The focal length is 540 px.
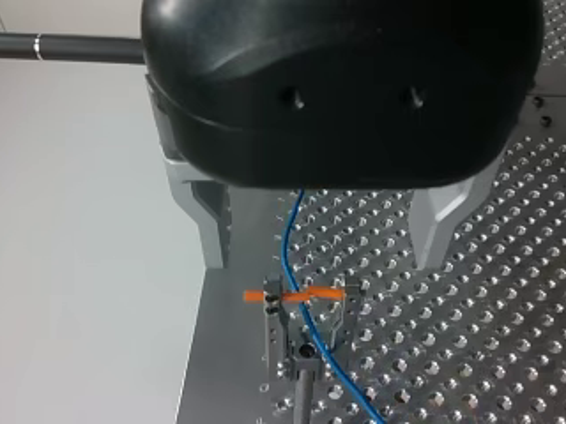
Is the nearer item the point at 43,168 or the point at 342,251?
the point at 342,251

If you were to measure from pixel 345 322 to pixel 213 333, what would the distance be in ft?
0.596

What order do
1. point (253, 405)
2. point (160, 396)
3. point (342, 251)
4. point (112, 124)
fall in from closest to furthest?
1. point (253, 405)
2. point (160, 396)
3. point (342, 251)
4. point (112, 124)

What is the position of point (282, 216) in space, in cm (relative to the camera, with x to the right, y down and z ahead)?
(-0.1, 0.3, 41.9)

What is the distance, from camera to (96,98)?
1.873ft

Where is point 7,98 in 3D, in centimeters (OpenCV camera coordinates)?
(-28.8, -11.9, 57.0)

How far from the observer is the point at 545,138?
1.593 feet

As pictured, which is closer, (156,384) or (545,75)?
(156,384)

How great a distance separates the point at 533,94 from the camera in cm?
53.0

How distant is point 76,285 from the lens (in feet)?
1.310

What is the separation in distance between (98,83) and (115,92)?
0.088 feet

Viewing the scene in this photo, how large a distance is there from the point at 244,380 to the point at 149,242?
156mm

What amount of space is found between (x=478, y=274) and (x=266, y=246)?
0.504 feet

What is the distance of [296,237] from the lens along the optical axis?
1.323 feet

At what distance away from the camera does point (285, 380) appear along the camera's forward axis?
0.324 metres

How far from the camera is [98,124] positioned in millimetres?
539

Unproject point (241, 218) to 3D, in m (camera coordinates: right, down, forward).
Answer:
(-0.032, 0.005, 0.418)

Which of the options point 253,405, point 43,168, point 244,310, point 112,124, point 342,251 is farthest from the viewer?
point 112,124

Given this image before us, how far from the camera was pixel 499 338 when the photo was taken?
34.7 cm

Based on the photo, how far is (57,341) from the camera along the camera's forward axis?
364mm

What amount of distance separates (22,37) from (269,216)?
0.426 metres

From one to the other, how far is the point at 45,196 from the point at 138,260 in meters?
0.118

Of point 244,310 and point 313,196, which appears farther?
point 313,196
